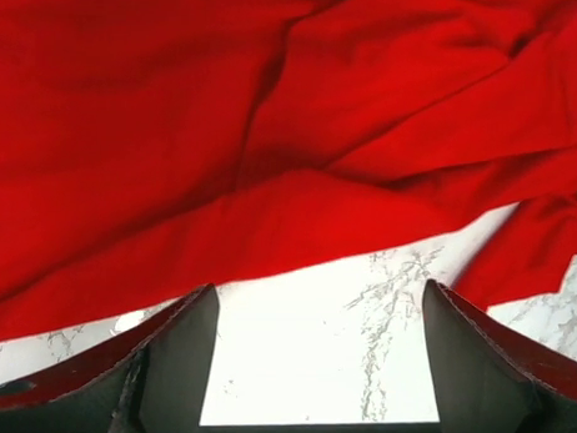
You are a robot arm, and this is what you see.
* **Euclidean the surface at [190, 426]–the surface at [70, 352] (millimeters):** 151
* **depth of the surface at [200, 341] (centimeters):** 13
